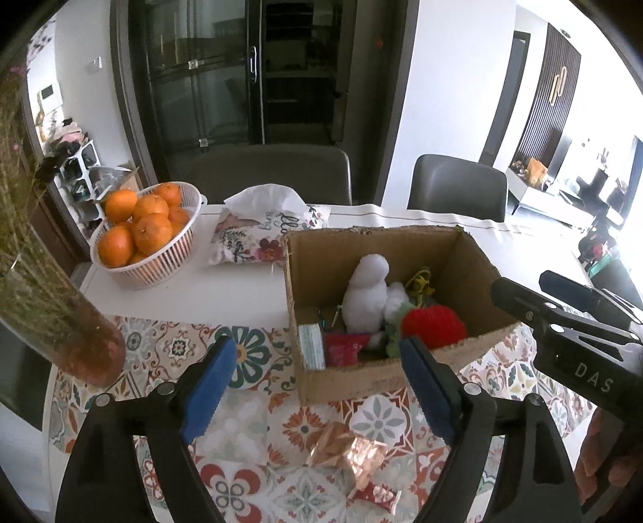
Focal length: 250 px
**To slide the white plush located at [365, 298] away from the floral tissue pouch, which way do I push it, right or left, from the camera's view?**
right

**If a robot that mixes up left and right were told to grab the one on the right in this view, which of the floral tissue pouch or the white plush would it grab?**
the floral tissue pouch

